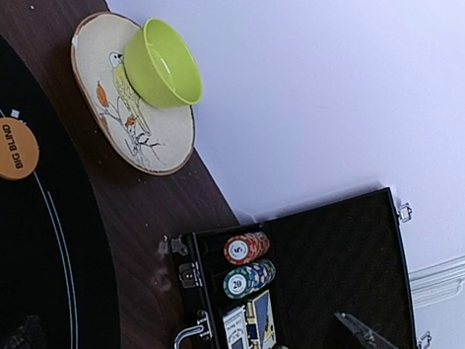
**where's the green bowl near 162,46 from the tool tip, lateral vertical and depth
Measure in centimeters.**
left by 2.9, up by 5.9, forward by 36.2

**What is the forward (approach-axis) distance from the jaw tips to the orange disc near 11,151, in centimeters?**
14.6

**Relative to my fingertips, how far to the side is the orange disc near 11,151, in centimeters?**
left by 12.9

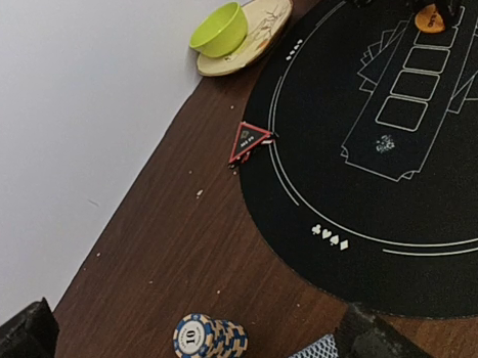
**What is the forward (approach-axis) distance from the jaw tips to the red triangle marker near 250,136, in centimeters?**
31.5

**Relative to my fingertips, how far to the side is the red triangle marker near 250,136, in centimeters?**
right by 6.5

